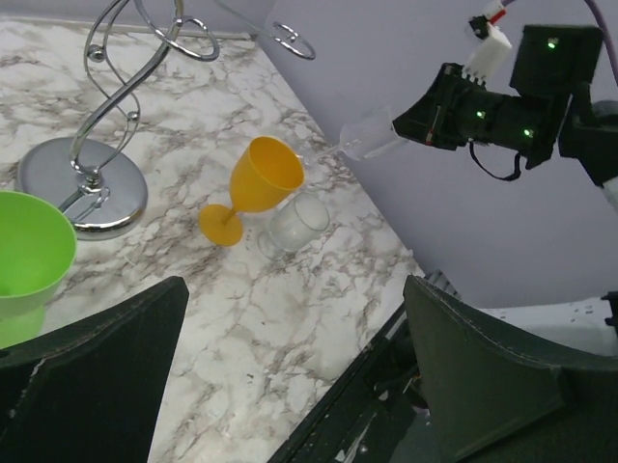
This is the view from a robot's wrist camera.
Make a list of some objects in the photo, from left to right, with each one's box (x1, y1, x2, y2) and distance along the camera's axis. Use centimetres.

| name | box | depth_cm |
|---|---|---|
| green plastic cup | [0, 191, 76, 348] | 31.4 |
| yellow plastic goblet | [198, 137, 304, 246] | 52.8 |

